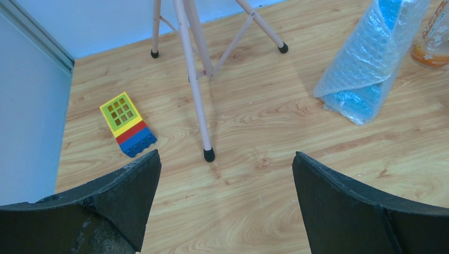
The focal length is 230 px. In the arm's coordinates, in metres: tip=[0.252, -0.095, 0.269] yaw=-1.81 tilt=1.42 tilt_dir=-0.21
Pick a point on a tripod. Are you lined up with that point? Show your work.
Tripod: pixel (184, 16)
Where the gripper would land if lowered vertically: (252, 219)
Gap right in the image ≈ -0.067 m
Gap up in the image ≈ 0.224 m
Image right, in the arm's axes = (cos(yaw), sin(yaw)) = (cos(-1.81), sin(-1.81)) = (-0.237, -0.972)
Image up, in the arm's axes = (-sin(yaw), cos(yaw)) = (0.972, -0.237)
Move = gap right × image right + gap up × image up = -0.067 × (-0.237, -0.972) + 0.224 × (0.972, -0.237) = (0.234, 0.012) m
New position = tip + move = (0.252, -0.095) + (0.234, 0.012) = (0.486, -0.083) m
Length of the move = √(0.234² + 0.012²) = 0.234 m
Lined up (within 0.02 m)? 0.234 ≥ 0.02, so no
